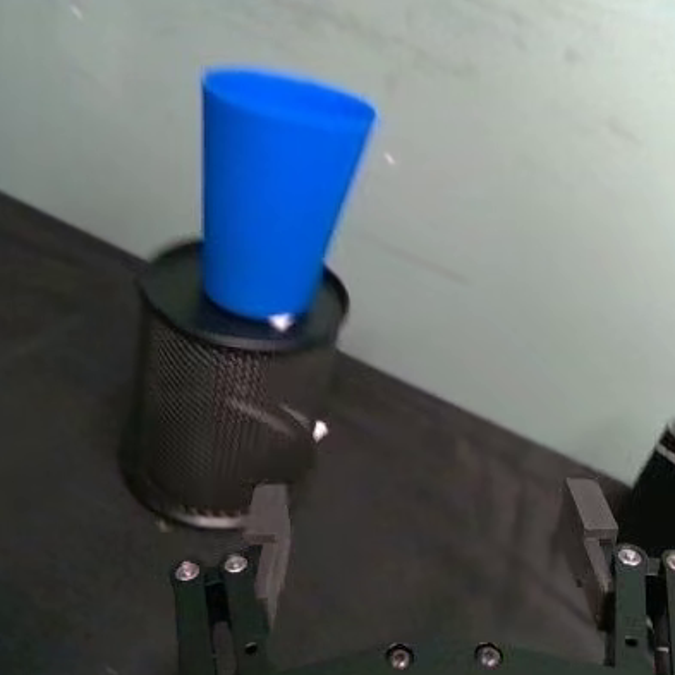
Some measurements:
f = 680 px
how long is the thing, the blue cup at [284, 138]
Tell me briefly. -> around 92 millimetres
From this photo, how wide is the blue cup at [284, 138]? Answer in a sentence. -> I'd say 50 millimetres.
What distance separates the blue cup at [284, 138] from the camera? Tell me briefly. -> Roughly 216 millimetres from the viewpoint.
